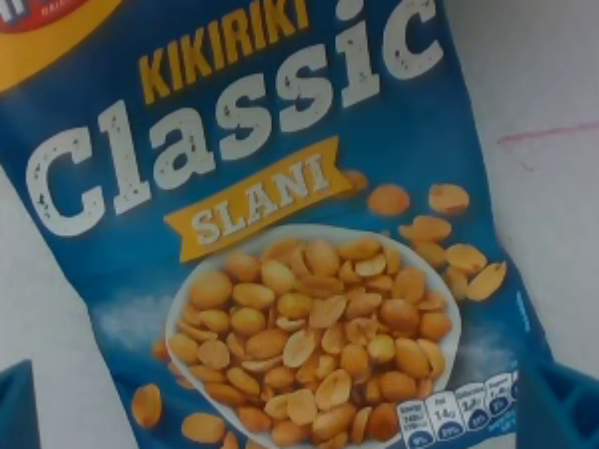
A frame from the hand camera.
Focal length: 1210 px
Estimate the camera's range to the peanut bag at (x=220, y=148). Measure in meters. 0.341 meters.
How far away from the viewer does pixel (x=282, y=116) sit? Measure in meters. Pixel (x=282, y=116) sits about 0.336 meters away.
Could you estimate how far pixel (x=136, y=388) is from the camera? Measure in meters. 0.386 meters from the camera.
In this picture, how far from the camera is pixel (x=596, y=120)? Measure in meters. The camera is 0.380 meters from pixel (x=596, y=120).
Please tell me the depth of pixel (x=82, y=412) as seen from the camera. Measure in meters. Maybe 0.405 meters.
